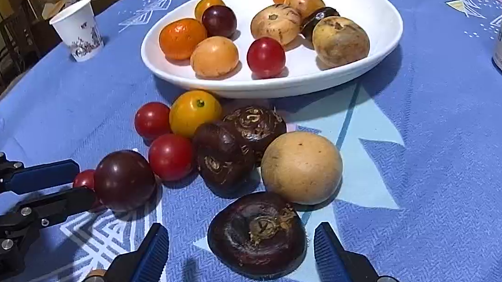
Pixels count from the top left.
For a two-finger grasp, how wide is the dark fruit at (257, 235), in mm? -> It measures about 43 mm.
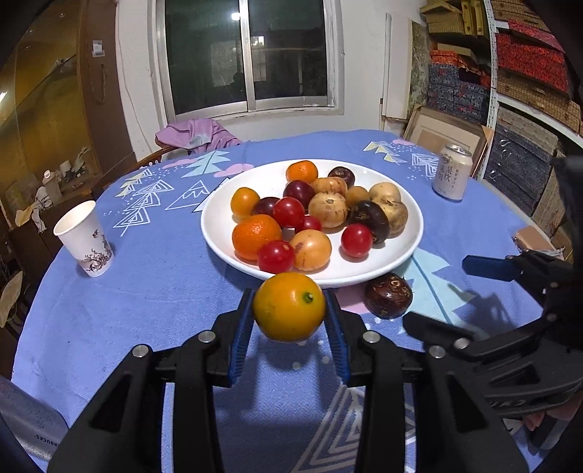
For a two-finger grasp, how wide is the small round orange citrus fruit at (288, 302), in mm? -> It measures about 35 mm.
